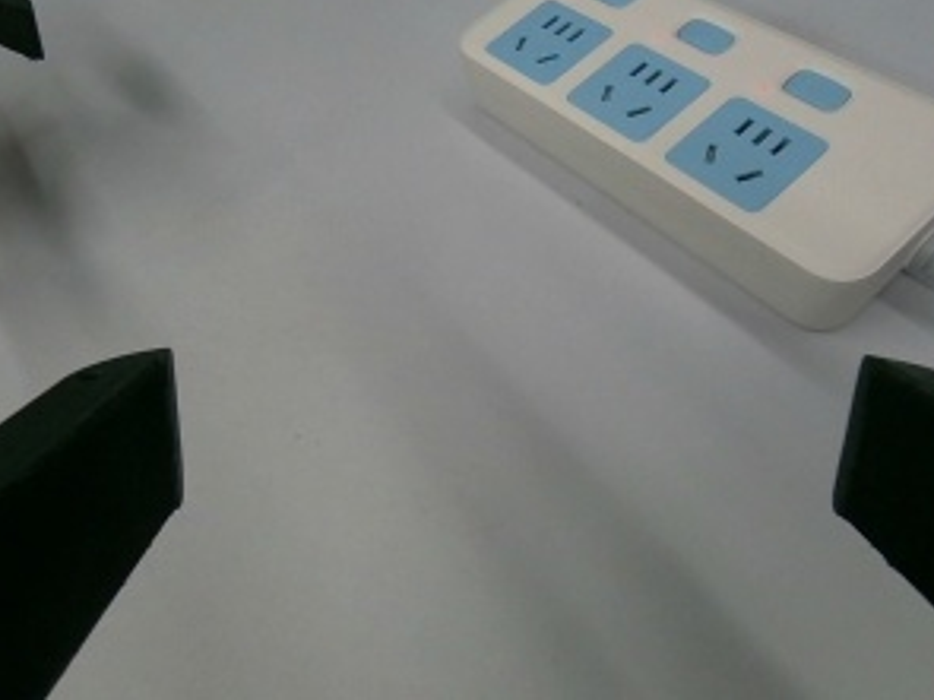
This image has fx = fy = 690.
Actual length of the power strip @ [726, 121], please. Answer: It comes to about 0.163 meters.
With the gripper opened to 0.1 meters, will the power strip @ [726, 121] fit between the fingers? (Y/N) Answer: Y
